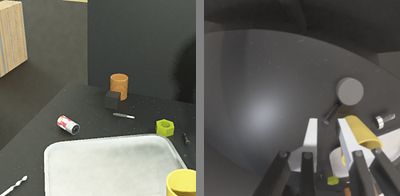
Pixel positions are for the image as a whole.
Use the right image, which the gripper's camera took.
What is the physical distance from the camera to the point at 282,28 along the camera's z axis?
764 millimetres

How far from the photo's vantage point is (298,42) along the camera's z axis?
0.157 metres

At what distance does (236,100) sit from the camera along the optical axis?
0.715 feet

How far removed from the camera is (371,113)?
17.6 centimetres

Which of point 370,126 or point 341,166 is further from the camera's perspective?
point 341,166

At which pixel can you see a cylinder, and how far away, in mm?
[349,91], 150 mm

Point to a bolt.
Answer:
[330,114]

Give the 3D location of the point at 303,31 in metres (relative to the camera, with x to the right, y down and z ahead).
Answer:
(-0.007, -0.583, 0.748)

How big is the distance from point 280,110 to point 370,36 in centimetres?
69.9

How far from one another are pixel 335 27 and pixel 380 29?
0.351 metres

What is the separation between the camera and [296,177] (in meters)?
0.299

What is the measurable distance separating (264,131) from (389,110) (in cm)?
31.2

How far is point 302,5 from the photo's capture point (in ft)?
1.300

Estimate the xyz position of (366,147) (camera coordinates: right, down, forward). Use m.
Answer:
(0.116, 0.092, 0.142)

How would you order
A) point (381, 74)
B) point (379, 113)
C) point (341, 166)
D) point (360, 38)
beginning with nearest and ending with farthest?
point (381, 74) < point (379, 113) < point (341, 166) < point (360, 38)

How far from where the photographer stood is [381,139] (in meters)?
0.191

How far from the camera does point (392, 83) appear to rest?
147 millimetres

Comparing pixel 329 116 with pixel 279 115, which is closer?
pixel 329 116

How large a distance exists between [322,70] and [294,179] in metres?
0.400

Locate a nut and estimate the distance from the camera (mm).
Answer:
(332,179), 257 mm

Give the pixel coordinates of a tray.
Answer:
(389, 148)
